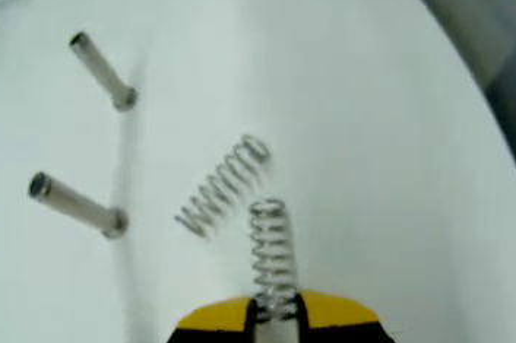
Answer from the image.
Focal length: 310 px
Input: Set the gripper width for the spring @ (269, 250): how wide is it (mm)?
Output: I'd estimate 17 millimetres.
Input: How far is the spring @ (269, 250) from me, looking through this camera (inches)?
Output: Around 5 inches.
